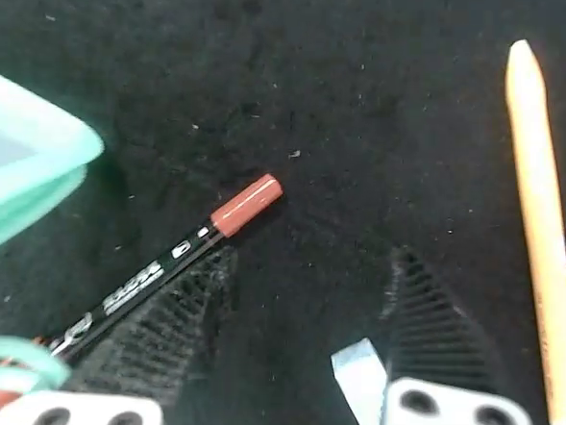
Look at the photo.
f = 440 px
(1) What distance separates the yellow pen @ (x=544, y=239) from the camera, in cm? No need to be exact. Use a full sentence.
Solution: Along the camera's viewing axis, the yellow pen @ (x=544, y=239) is 15 centimeters out.
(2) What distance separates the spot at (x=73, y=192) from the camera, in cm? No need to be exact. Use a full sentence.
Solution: Along the camera's viewing axis, the spot at (x=73, y=192) is 16 centimeters out.
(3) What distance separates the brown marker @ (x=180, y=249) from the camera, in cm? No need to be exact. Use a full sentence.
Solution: Along the camera's viewing axis, the brown marker @ (x=180, y=249) is 15 centimeters out.
